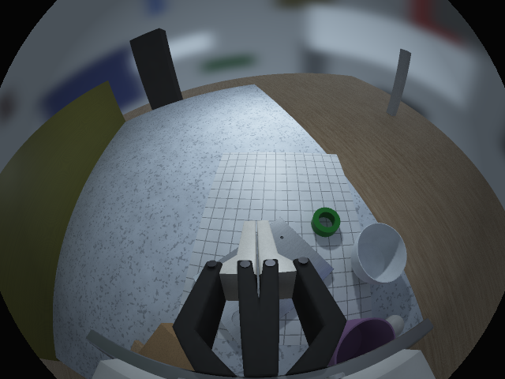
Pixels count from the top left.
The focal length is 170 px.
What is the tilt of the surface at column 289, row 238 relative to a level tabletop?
0°
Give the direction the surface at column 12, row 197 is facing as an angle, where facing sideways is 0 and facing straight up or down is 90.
0°
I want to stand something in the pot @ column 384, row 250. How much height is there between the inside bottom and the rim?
5.1 cm
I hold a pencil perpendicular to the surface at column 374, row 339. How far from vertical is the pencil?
85°
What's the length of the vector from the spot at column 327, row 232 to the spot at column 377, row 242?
10.8 cm
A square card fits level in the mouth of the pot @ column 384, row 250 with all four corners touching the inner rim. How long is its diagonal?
10.0 cm
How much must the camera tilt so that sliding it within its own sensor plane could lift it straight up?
49°
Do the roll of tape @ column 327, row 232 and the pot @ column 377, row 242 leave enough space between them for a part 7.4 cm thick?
no
